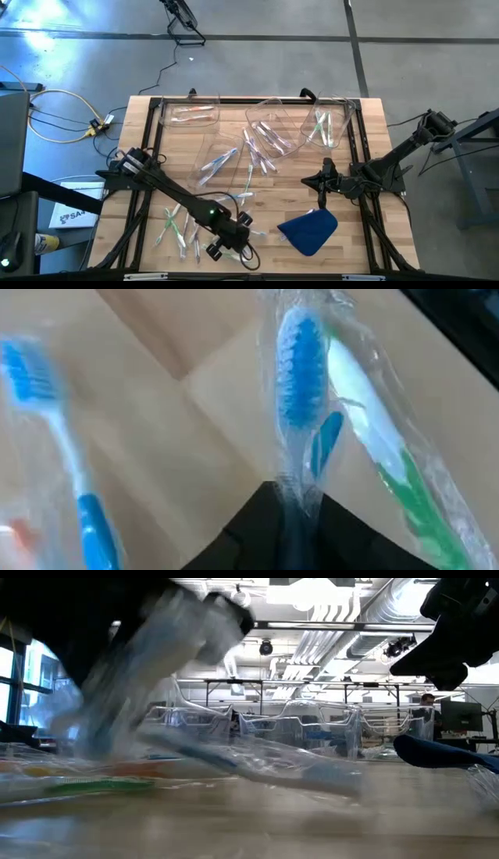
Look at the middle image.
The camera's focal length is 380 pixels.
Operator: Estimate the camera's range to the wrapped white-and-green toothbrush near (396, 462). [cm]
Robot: 14.4
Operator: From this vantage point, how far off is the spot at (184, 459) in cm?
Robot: 14.8
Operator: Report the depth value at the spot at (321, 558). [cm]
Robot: 7.6
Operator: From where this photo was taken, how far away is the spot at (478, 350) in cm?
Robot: 15.0
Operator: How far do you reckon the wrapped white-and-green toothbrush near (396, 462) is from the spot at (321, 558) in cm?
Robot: 8.1
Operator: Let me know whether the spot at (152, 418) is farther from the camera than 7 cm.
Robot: Yes.
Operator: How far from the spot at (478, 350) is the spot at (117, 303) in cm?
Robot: 14.8
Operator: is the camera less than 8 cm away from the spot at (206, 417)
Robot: No.
